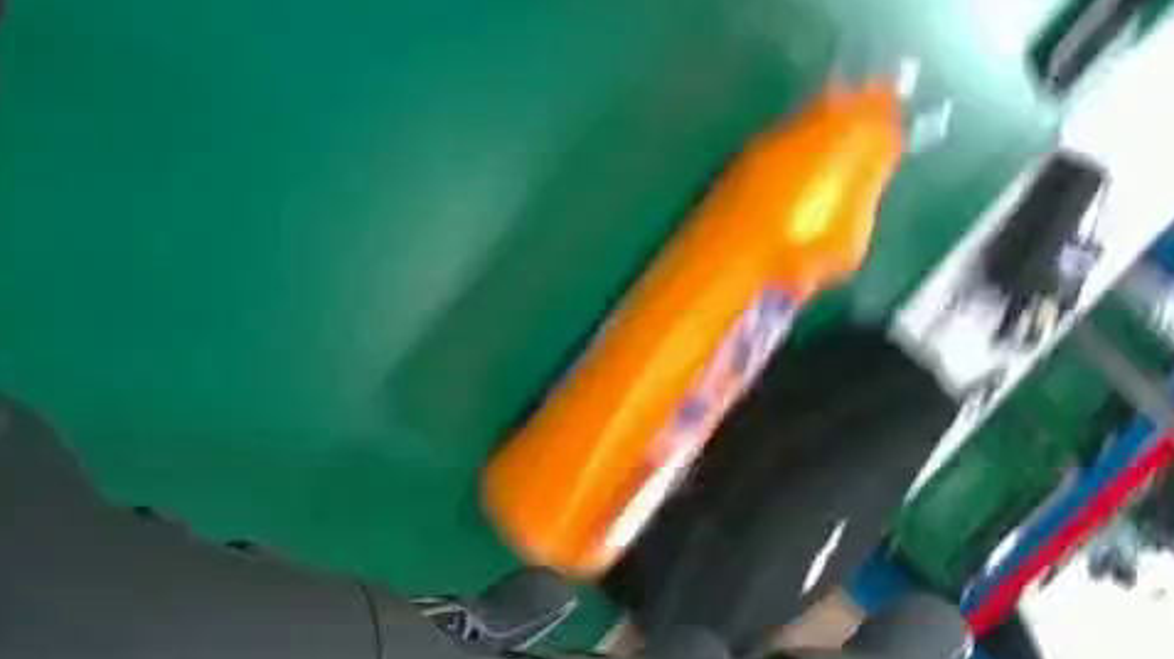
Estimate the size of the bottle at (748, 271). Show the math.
Real span ≈ 28.4 cm
Edge pixels: (517, 549), (898, 91)
Span in pixels = √((898 − 517)² + (549 − 91)²) = 596 px
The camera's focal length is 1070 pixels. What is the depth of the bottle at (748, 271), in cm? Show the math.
Distance from the camera = focal length × real span / span in pixels = 1070 × 28.4 / 596 = 51.0 cm
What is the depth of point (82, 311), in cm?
32.5
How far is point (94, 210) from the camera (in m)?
0.305
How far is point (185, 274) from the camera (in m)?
0.342
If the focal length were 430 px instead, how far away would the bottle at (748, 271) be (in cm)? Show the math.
Distance from the camera = focal length × real span / span in pixels = 430 × 28.4 / 596 = 20.5 cm
